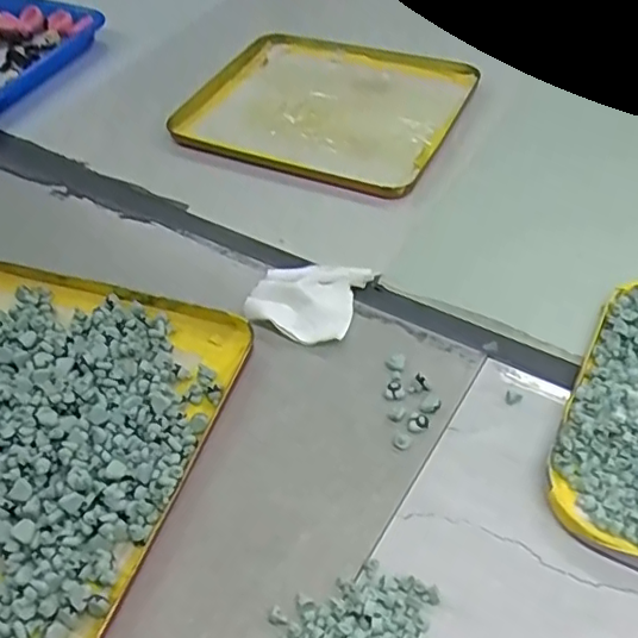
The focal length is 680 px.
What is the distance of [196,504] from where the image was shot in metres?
0.39

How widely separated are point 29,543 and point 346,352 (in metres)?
0.22

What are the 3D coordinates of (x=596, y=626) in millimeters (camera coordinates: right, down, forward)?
(136, 150, 331)

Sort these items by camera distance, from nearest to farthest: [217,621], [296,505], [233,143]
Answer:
[217,621], [296,505], [233,143]

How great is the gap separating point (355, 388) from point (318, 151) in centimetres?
26.0

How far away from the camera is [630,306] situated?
442 mm

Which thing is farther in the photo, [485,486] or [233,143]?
[233,143]

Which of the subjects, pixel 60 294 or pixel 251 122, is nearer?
pixel 60 294

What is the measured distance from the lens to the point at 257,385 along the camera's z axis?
1.448ft

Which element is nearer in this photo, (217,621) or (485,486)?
(217,621)

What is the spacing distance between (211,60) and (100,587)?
520 mm

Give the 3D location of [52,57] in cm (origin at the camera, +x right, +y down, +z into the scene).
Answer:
(-28.4, -27.9, 72.4)

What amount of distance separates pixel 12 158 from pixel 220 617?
18.78 inches

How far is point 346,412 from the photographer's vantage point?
0.42 m

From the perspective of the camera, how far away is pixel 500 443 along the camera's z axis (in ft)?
1.32

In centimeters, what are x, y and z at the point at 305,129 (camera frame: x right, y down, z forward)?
(-1.3, -17.6, 62.8)

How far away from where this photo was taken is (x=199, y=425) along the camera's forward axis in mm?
418

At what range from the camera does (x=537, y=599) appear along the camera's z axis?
13.46 inches

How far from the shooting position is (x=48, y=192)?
1.965 ft

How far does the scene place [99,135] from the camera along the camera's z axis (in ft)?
2.14

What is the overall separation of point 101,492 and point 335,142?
14.71 inches

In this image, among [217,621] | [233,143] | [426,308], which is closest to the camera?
[217,621]

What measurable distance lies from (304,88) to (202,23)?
132mm
